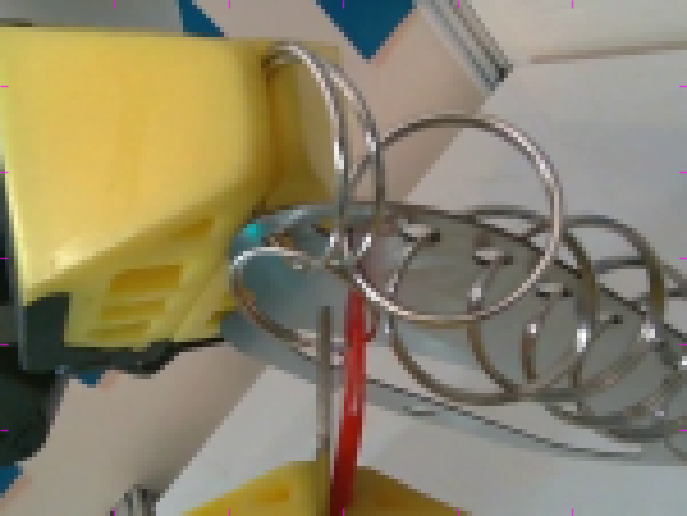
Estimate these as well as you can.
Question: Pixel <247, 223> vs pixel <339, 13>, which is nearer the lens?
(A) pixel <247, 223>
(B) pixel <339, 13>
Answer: (A) pixel <247, 223>

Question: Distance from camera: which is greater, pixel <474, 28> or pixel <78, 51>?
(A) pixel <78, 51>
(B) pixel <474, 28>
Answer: (B) pixel <474, 28>

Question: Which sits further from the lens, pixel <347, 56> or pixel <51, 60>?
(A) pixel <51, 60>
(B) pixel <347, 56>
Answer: (B) pixel <347, 56>

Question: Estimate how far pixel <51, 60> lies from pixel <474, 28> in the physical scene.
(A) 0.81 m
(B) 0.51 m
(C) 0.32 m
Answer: (A) 0.81 m

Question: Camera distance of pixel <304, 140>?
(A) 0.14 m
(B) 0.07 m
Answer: (B) 0.07 m

